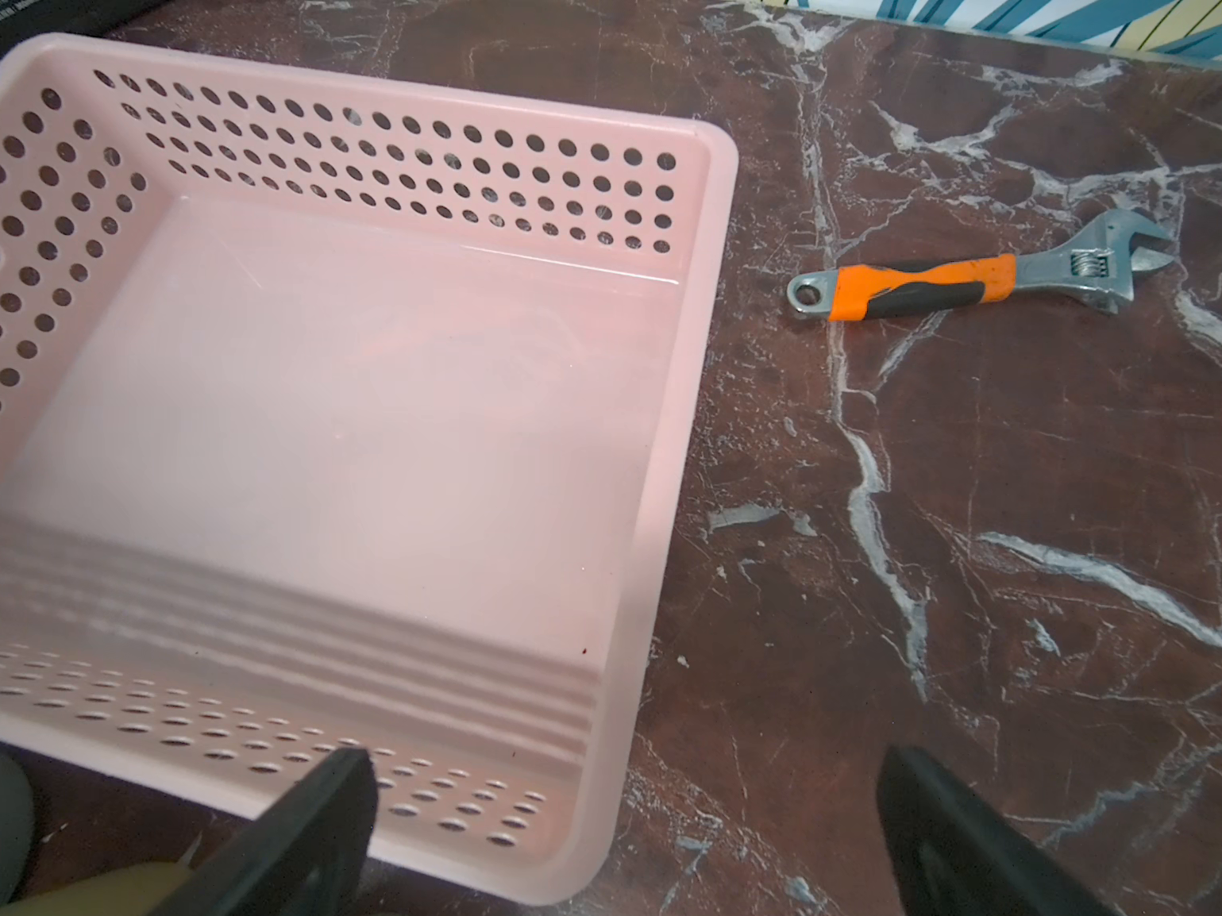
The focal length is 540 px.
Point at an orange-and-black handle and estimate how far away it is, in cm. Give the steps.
Pixel: (856, 292)
Endpoints: (788, 297), (1015, 281)
Size in the image = √((1015 - 788)² + (297 - 281)²) = 228 px
True size ≈ 11.4 cm
Depth = focal length · true size / size in the image = 540 · 11.4 / 228 = 27.0 cm
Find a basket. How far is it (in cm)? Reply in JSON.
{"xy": [284, 428], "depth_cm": 27.0}
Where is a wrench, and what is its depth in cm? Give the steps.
Pixel: (1089, 269)
Endpoints: (832, 320), (1161, 251)
Size in the image = √((1161 - 832)² + (320 - 251)²) = 336 px
True size ≈ 17.7 cm
Depth = focal length · true size / size in the image = 540 · 17.7 / 336 = 28.4 cm
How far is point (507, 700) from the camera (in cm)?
22.5
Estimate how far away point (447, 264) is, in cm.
29.9
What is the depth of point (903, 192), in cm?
31.2
